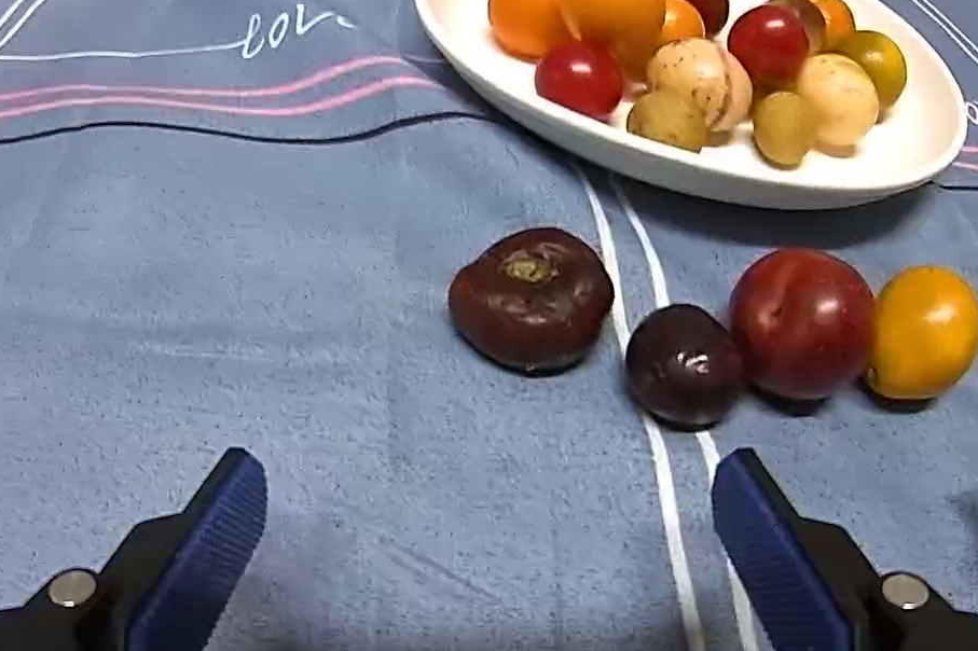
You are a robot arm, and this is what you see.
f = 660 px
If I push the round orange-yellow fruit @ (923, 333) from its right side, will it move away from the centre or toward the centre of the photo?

toward the centre

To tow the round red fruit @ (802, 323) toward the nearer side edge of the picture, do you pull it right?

yes

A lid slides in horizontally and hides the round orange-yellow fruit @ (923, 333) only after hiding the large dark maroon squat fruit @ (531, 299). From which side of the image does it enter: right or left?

left

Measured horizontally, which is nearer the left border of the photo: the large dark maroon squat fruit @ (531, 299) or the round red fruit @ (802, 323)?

the large dark maroon squat fruit

